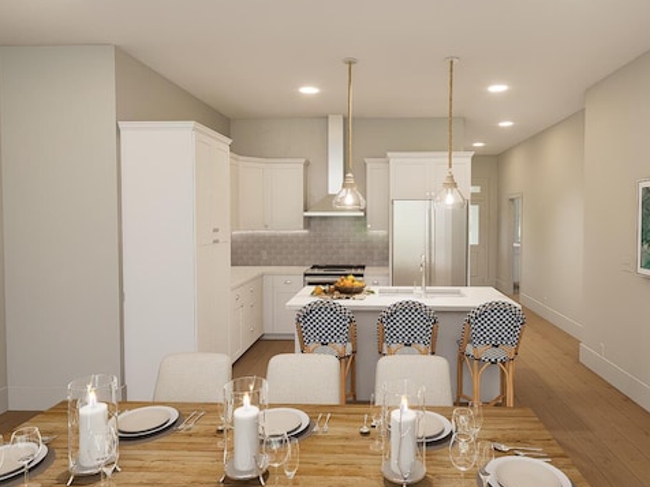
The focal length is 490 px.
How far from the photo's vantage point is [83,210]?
409 centimetres

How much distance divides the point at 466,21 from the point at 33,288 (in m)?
3.94

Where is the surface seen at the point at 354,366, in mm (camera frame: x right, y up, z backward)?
(249, -1002, -4003)

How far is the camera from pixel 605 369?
4567 mm

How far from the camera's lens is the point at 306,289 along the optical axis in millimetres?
4557

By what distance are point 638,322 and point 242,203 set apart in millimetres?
4644

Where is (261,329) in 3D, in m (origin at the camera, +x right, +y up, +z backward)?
(-0.79, -1.09, -6.32)

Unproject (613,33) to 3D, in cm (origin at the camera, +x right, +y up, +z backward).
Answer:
(215, 157, -341)

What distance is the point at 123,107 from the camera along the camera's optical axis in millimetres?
4149

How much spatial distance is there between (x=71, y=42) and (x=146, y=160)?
3.43 feet

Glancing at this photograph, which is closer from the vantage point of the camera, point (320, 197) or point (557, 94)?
point (557, 94)

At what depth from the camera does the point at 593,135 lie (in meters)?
4.79

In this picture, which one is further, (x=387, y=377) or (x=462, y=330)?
(x=462, y=330)

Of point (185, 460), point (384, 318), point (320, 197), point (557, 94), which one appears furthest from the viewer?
point (320, 197)

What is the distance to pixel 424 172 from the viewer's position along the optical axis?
594cm

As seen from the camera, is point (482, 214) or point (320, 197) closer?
point (320, 197)

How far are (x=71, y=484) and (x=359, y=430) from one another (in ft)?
3.05

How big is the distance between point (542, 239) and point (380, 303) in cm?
487

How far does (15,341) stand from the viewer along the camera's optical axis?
13.9 ft

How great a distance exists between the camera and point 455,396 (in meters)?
4.06

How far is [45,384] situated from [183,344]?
1138 mm

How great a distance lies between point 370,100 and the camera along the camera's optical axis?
5.59 metres

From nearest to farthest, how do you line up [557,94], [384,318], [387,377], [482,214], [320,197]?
[387,377] < [384,318] < [557,94] < [320,197] < [482,214]
